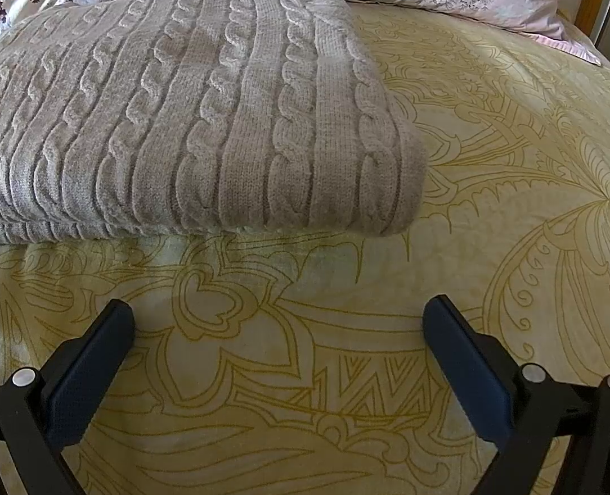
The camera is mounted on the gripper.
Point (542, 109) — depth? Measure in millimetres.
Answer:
196 mm
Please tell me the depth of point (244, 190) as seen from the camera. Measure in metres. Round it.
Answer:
0.10 m
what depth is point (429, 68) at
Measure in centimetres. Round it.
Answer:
21 cm
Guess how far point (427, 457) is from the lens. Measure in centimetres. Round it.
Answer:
9 cm
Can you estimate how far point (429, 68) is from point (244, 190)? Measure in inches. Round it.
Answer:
7 in
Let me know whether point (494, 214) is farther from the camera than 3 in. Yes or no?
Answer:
Yes
